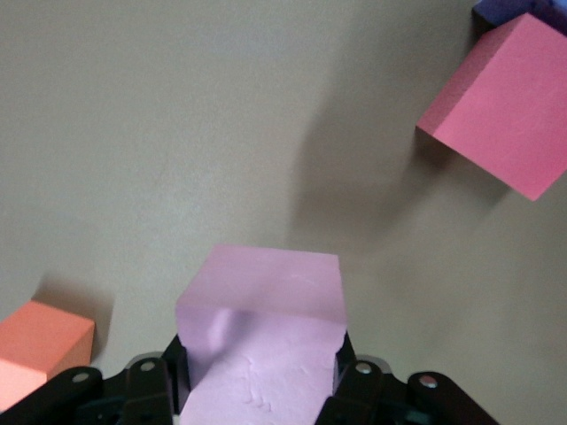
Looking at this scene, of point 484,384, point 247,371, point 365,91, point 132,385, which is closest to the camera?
point 132,385

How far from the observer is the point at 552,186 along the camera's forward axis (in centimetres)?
22.1

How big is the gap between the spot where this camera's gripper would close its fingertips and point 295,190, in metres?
0.111

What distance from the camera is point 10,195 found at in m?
0.263

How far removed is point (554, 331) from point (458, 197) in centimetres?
13.9

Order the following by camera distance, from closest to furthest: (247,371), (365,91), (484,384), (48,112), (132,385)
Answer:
(132,385), (247,371), (365,91), (48,112), (484,384)

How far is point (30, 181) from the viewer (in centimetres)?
25.7

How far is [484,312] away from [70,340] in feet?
1.105

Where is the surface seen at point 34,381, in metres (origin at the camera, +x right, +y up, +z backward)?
(-0.189, -0.124, -0.257)

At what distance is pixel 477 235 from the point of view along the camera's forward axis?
23.9 cm

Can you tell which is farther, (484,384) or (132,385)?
(484,384)

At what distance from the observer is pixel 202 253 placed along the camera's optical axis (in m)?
0.267

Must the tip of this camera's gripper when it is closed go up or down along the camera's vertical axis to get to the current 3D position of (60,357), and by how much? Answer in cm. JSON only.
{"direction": "down", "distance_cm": 5.0}

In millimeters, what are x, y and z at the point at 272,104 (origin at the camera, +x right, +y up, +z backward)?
(-9, 72, -219)

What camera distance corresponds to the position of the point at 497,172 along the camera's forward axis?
0.164 m

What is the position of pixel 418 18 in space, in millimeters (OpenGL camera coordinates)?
(75, 113, -194)

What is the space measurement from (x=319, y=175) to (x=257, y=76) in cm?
7.5

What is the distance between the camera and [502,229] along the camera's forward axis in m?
0.236

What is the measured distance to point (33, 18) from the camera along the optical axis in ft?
0.699

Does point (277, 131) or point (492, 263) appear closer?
point (277, 131)

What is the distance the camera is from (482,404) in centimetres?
29.7

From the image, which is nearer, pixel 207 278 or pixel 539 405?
pixel 207 278

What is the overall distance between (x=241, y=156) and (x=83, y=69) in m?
0.116

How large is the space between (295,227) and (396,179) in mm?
78

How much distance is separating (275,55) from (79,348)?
0.288m

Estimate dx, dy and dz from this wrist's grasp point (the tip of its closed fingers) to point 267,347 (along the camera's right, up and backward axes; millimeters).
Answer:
(3, 15, 41)

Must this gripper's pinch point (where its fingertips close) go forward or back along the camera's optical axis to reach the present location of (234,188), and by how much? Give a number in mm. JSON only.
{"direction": "forward", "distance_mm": 79}
